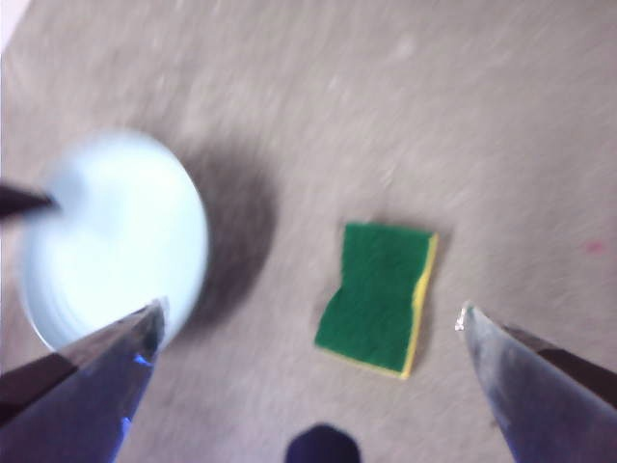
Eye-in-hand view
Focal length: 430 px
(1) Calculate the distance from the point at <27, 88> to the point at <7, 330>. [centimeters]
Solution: about 41.6 cm
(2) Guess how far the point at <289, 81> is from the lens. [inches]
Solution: about 18.1 in
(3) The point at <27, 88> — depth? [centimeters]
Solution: about 70.5 cm
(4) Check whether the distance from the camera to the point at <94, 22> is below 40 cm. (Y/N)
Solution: N
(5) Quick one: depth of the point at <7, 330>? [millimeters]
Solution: about 503 mm
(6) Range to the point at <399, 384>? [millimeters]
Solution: about 306 mm
